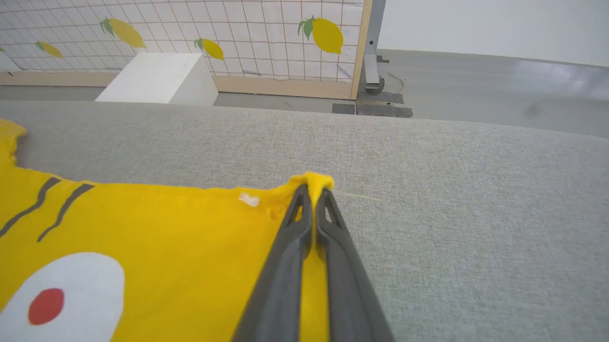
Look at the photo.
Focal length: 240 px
Input: Where along the depth axis is the garment @ (166,238), counting from the camera?
Output: About 15.2 centimeters
Input: Where along the depth axis is the spot at pixel (134,189), counting from the camera?
Output: About 17.5 centimeters
Input: What's the depth to the spot at pixel (317,121)?
Output: About 22.8 centimeters
Input: Please tell me the depth of the spot at pixel (424,91) as seen from the camera.
Output: About 76.7 centimeters
Input: Estimate the camera's range to the spot at pixel (112,194).
Output: About 17.3 centimeters
Input: What is the distance between the camera and the spot at pixel (159,46)?
Output: About 69.4 centimeters
